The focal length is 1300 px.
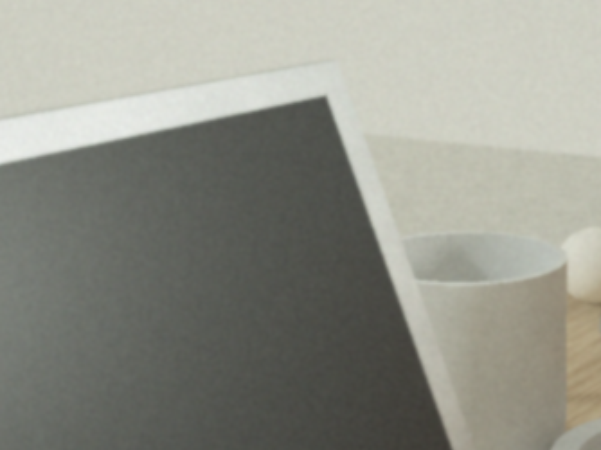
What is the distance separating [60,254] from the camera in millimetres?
255

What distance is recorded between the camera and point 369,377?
1.009 ft

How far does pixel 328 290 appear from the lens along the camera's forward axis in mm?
305

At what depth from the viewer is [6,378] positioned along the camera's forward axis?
0.239 m

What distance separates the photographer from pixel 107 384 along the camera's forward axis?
0.254 meters

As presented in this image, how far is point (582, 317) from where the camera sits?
711 mm

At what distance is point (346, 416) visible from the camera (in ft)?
0.978

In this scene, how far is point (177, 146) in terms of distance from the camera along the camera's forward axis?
0.284 metres

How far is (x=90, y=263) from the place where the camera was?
25.9 cm
